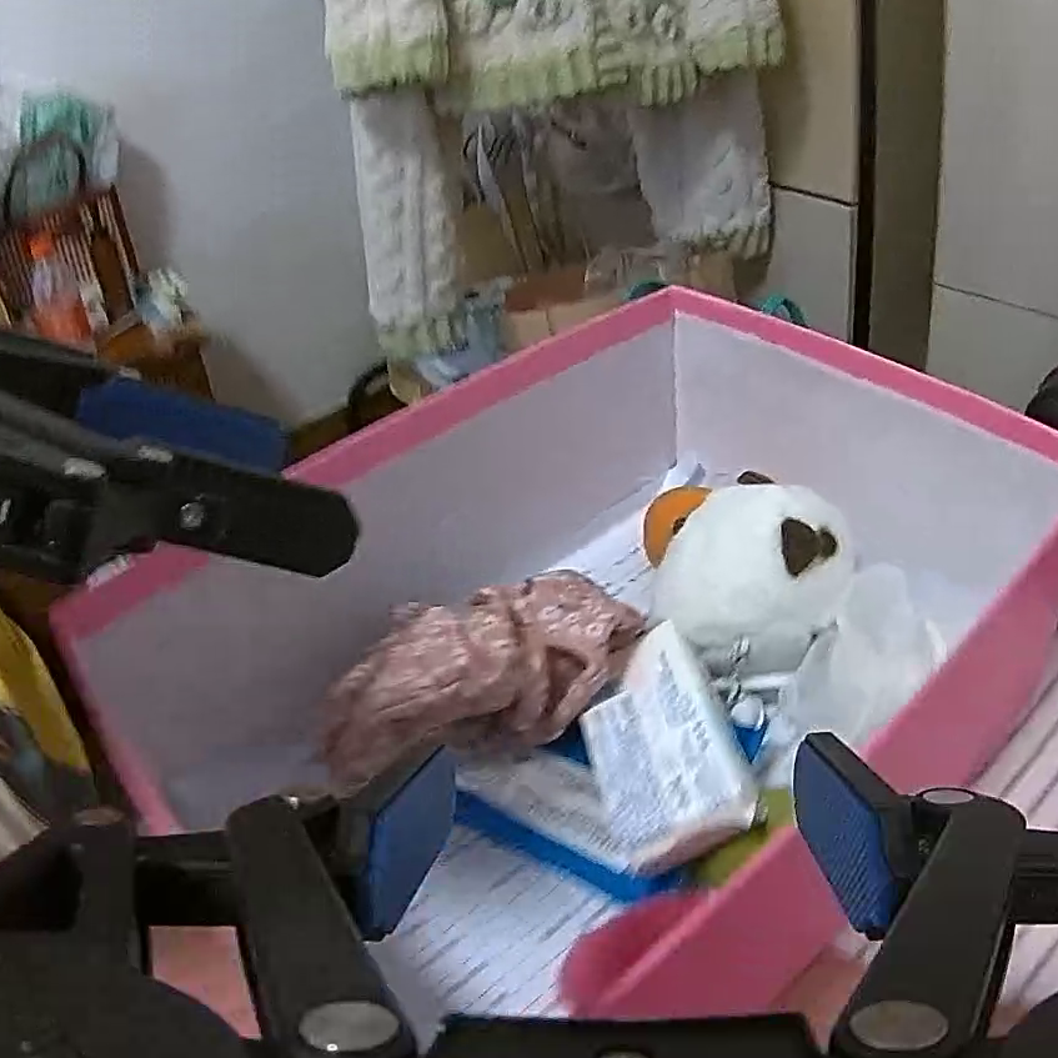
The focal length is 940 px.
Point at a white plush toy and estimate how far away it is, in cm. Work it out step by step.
Position in the image: (757, 563)
Opposite edges: (655, 584), (855, 564)
Span in the image = sqrt((855 - 655)**2 + (584 - 564)**2) = 201 px
Actual span ~ 7.3 cm
Depth = focal length * actual span / span in the image = 940 * 7.3 / 201 = 34.1 cm
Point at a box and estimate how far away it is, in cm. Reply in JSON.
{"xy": [202, 666], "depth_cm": 29.5}
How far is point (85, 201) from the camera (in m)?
1.129
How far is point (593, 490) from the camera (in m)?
0.416
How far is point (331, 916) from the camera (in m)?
0.072
